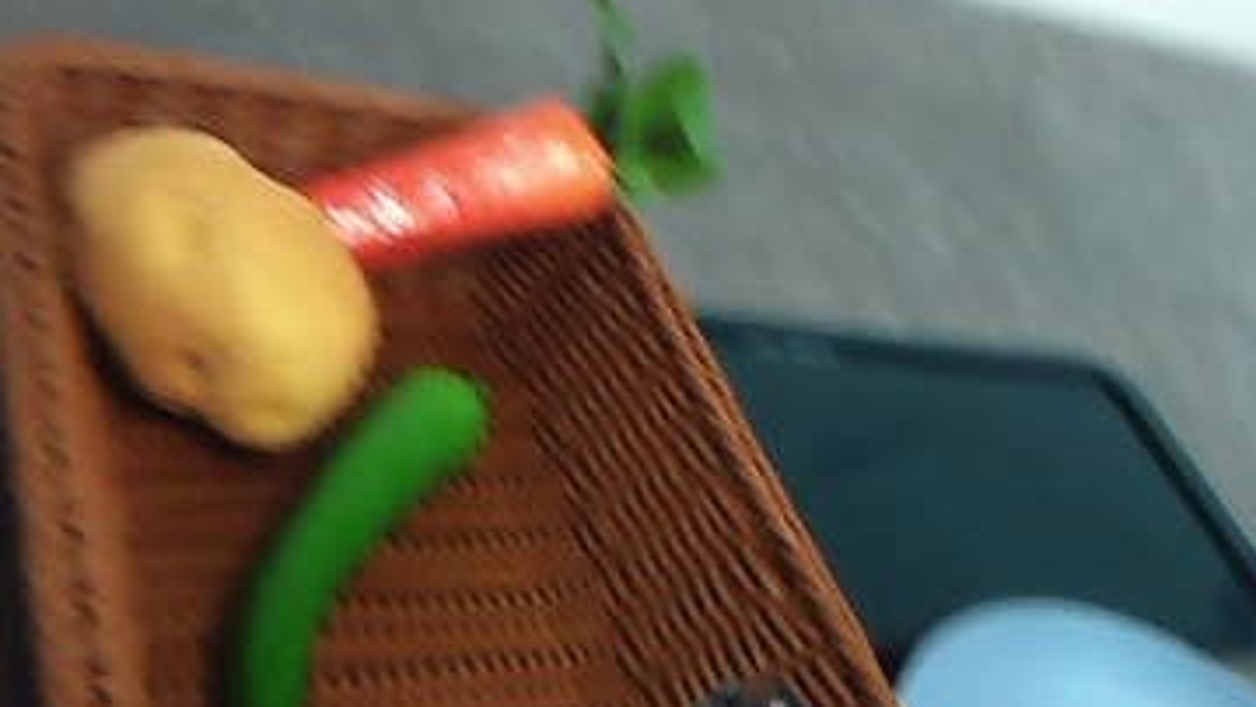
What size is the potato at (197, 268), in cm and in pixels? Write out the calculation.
Physical size ≈ 9.1 cm
Edge pixels: (82, 152), (341, 412)
Apparent size = √((341 − 82)² + (412 − 152)²) = 367 px
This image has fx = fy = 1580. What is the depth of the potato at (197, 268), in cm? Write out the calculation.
Distance from the camera = focal length × physical size ÷ apparent size = 1580 × 9.1 ÷ 367 = 39.2 cm
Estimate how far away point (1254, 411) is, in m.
0.757
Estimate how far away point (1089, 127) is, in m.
0.931
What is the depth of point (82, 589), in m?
0.317
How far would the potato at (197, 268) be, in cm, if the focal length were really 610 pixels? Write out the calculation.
Distance from the camera = focal length × physical size ÷ apparent size = 610 × 9.1 ÷ 367 = 15.1 cm
